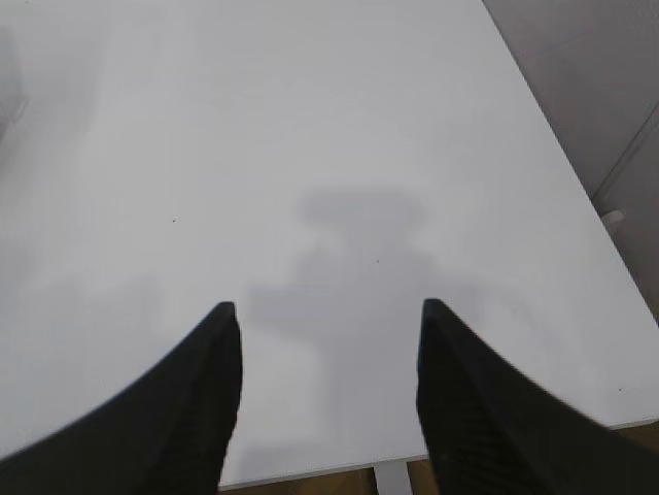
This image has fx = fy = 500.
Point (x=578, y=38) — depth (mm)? ~527mm
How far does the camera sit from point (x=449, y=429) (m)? ~0.095m
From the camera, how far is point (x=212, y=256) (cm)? ~39.5cm
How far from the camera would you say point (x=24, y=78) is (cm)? ~49.6cm
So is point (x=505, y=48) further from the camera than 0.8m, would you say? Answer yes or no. no
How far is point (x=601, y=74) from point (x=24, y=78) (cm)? ~57.4cm
